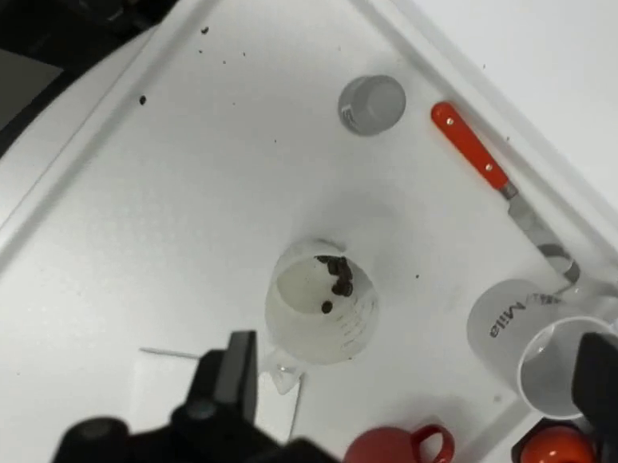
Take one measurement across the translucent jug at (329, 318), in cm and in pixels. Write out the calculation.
True span: about 8.8 cm
Edge pixels: (265, 313), (376, 323)
Span in pixels = sqrt((376 - 265)^2 + (323 - 313)^2) = 111 px
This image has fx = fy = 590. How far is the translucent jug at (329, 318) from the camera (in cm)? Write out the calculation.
Depth = focal length * true span / span in pixels = 590 * 8.8 / 111 = 46.8 cm
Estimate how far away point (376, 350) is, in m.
0.519
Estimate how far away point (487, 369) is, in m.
0.528
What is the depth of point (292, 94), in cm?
45.8
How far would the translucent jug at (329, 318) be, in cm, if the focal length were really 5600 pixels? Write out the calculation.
Depth = focal length * true span / span in pixels = 5600 * 8.8 / 111 = 444.0 cm
